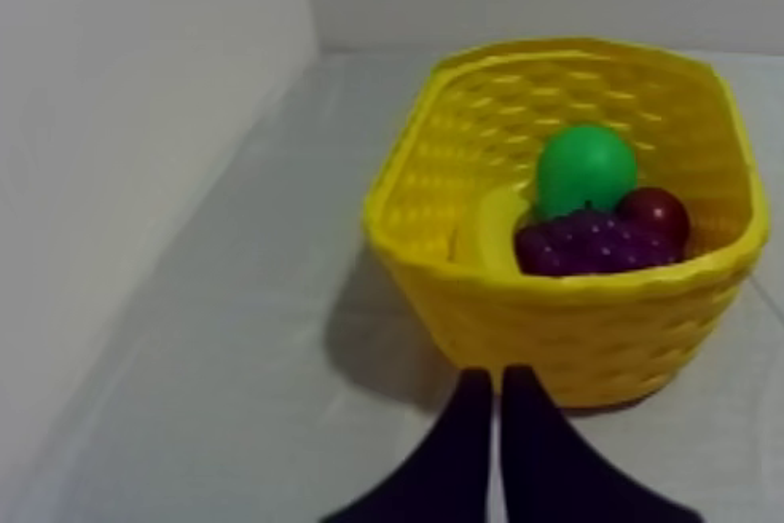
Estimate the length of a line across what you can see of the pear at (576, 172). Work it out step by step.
Actual size ≈ 6.5 cm
Opposite edges: (536, 172), (636, 172)
Apparent size = 636 - 536 = 100 px
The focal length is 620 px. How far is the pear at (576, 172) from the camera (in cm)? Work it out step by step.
Distance from the camera = focal length * actual size / apparent size = 620 * 6.5 / 100 = 40.3 cm
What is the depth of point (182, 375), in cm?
35.8
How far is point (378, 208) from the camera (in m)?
0.288
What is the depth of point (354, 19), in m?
0.681
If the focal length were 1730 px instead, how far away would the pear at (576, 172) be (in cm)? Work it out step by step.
Distance from the camera = focal length * actual size / apparent size = 1730 * 6.5 / 100 = 112.5 cm
